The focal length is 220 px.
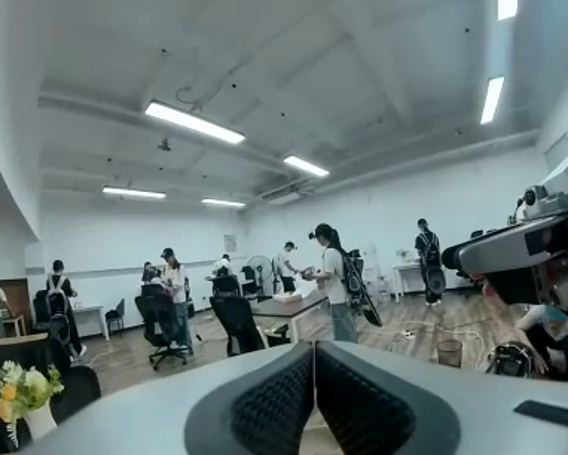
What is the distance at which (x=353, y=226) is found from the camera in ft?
17.76

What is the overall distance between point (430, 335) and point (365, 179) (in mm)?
3685

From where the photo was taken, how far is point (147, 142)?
11.840ft

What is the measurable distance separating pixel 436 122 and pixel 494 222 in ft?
7.95

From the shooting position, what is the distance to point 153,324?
2796 millimetres

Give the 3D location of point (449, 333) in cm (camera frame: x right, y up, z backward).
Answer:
(211.9, -137.8, -225.9)

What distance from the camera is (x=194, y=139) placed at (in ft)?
11.74

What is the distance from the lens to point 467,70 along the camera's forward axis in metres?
2.58

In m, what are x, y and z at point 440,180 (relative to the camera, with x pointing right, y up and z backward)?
(3.412, 1.071, -4.190)

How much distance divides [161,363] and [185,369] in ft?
1.80

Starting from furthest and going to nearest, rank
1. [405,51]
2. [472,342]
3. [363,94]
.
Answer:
1. [363,94]
2. [405,51]
3. [472,342]

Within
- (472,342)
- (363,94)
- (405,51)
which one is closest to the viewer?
(472,342)

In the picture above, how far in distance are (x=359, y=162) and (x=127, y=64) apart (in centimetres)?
473.2

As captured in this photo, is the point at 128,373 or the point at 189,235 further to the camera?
the point at 189,235

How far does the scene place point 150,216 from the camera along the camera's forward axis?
17.821 ft

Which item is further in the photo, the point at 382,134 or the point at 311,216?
the point at 311,216

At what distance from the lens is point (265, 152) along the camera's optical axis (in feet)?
16.17

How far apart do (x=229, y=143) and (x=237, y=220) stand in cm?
350.5

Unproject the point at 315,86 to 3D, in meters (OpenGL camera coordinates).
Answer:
(0.462, 2.222, -3.196)

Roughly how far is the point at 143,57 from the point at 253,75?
1.42 meters

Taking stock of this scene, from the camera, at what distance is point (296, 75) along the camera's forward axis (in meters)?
2.93

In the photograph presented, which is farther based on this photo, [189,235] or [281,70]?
[189,235]

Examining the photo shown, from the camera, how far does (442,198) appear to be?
13.625 feet
